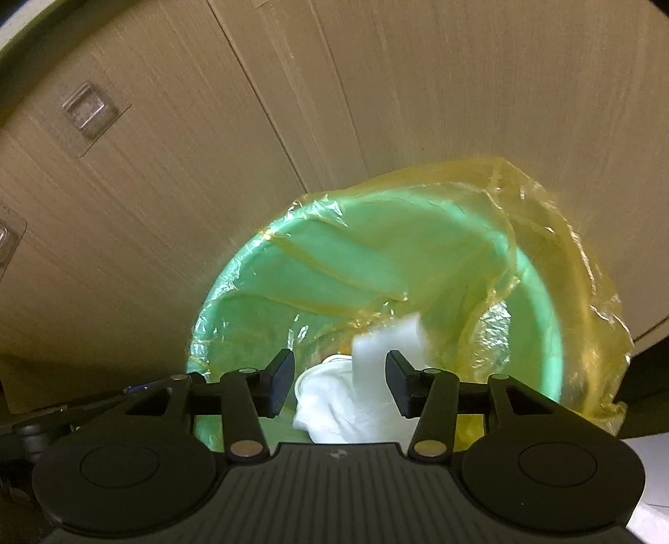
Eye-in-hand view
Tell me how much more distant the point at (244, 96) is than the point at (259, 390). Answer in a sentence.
Measured from the camera, the point at (244, 96) sits behind the point at (259, 390) by 12.3 centimeters.

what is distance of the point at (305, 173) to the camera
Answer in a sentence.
From the viewpoint of this photo, the point at (305, 173) is 31.4 centimeters away.

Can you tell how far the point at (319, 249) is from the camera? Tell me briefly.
The point at (319, 249) sits 32.0 centimeters from the camera.

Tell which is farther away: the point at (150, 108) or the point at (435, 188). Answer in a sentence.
From the camera's viewpoint, the farther of the point at (150, 108) and the point at (435, 188) is the point at (435, 188).

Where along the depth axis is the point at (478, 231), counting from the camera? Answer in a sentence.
The distance between the camera and the point at (478, 231) comes out to 22.7 centimeters.

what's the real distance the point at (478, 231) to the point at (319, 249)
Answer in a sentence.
The direct distance between the point at (478, 231) and the point at (319, 249) works out to 16.0 centimeters.

